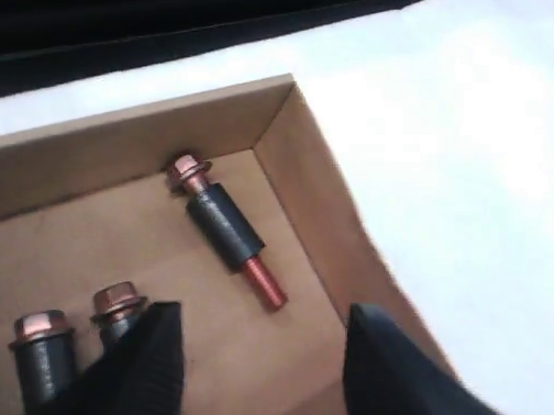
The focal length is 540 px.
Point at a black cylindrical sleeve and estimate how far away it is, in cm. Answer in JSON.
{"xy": [213, 211], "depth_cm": 20.5}
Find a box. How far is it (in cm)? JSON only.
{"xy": [35, 217], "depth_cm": 19.4}
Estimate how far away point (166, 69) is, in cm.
24.1
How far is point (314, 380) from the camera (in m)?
0.21
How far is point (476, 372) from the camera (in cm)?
24.6
